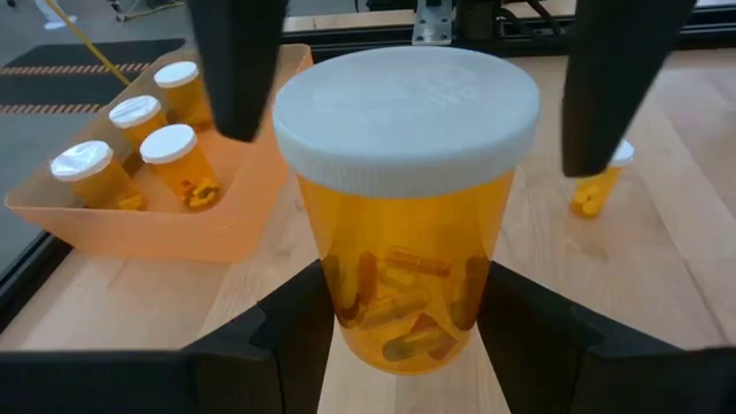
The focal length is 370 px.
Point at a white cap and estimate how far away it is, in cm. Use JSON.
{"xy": [405, 121], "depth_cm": 5.5}
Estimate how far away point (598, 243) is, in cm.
27.0
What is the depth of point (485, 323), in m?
0.09
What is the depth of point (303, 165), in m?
0.06
